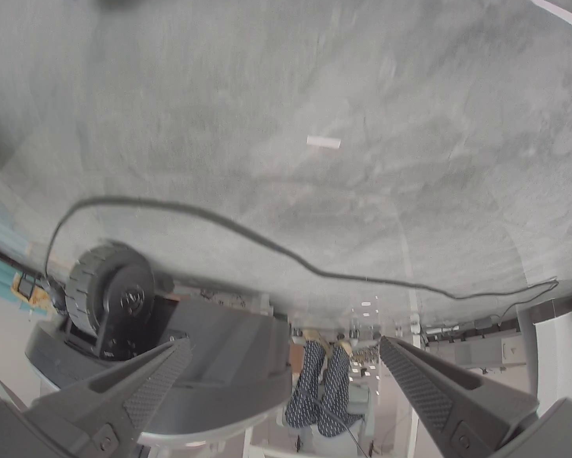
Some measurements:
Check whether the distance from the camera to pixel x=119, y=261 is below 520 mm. yes
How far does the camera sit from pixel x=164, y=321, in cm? 25.9 cm from the camera.
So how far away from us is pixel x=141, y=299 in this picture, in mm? Close to 256 mm.
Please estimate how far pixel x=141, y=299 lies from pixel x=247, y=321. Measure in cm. roughly 17.1 cm
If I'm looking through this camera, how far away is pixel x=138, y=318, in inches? Somewhere near 9.6 in.
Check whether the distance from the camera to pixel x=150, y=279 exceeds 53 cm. no
